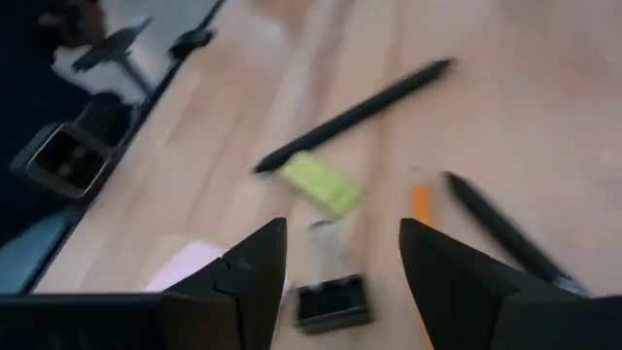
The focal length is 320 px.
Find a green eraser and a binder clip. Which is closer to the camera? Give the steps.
Green eraser: at (319, 183), depth ≈ 18.2 cm
Binder clip: at (328, 298), depth ≈ 13.9 cm
Depths: 13.9 < 18.2
Answer: binder clip
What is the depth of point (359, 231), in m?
0.161
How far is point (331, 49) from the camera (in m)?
0.262
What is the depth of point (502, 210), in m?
0.143
